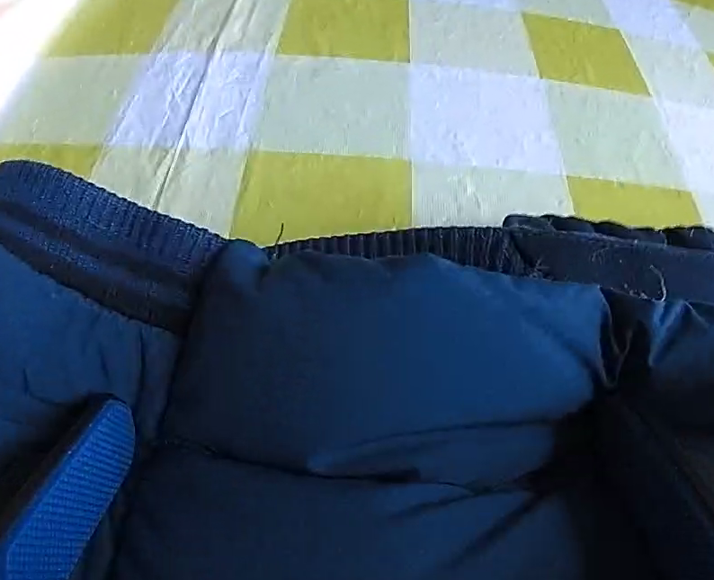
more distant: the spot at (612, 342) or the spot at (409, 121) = spot at (409, 121)
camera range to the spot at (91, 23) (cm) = 22.6
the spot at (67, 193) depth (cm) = 12.4
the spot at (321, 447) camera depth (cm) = 10.4
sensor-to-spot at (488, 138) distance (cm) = 19.8
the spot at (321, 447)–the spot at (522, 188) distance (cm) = 12.3
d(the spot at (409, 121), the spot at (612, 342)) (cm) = 12.1
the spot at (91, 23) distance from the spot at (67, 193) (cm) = 15.7
